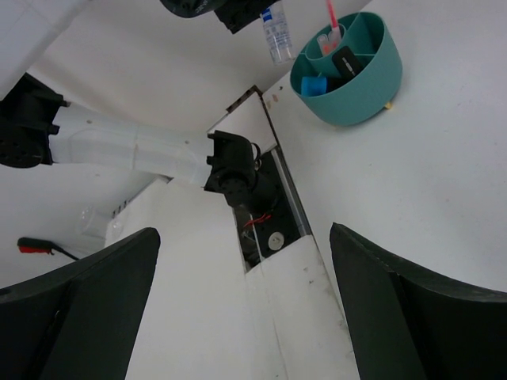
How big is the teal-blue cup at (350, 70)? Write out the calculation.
Real span ≈ 13.7 cm
Edge pixels: (302, 100), (393, 44)
Span in the image = sqrt((393 - 302)^2 + (100 - 44)^2) = 107 px
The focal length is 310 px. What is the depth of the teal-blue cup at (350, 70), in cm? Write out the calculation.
Depth = focal length * real span / span in the image = 310 * 13.7 / 107 = 39.7 cm
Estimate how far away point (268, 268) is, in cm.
47.4
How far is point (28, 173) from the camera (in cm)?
79.9
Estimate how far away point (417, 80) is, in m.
0.445
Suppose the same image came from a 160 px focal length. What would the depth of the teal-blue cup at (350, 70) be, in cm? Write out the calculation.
Depth = focal length * real span / span in the image = 160 * 13.7 / 107 = 20.5 cm
